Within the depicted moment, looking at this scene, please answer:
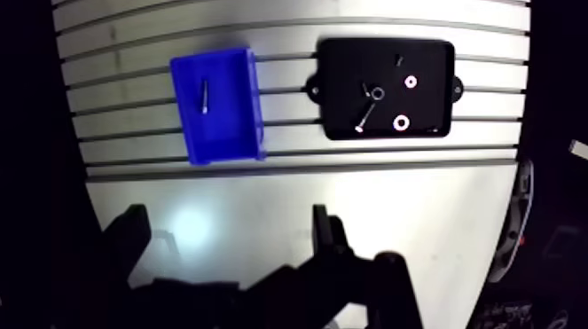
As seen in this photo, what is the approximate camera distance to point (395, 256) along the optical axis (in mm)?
117

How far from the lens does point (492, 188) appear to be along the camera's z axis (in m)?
0.536

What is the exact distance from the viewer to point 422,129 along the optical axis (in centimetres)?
50.6

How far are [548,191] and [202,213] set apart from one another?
6.327 feet

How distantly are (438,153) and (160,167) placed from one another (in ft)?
1.532

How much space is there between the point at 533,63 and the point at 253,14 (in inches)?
58.94

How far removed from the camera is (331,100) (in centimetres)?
49.2

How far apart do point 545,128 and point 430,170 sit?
1427 mm

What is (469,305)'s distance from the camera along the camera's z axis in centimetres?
65.4

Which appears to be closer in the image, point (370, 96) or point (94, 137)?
point (370, 96)

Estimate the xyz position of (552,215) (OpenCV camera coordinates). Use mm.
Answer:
(1594, 299, 1635)

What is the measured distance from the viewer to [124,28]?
45.3 cm

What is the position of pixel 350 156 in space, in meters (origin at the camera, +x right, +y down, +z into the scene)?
(0.090, -0.013, 0.534)

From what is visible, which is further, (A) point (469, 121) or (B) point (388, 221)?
(B) point (388, 221)

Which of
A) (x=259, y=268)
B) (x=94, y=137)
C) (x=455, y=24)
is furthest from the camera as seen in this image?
(x=259, y=268)

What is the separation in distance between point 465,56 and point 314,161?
0.978 ft

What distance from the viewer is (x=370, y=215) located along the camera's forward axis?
1.850 ft

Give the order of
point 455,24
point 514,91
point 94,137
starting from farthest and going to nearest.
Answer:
1. point 94,137
2. point 514,91
3. point 455,24

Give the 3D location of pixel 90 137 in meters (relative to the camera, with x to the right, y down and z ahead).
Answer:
(-0.366, -0.052, 0.532)

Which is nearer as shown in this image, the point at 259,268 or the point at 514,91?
the point at 514,91

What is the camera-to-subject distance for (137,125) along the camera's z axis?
519mm

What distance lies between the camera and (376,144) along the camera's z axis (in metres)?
0.524

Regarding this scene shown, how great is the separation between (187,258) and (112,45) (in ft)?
1.350
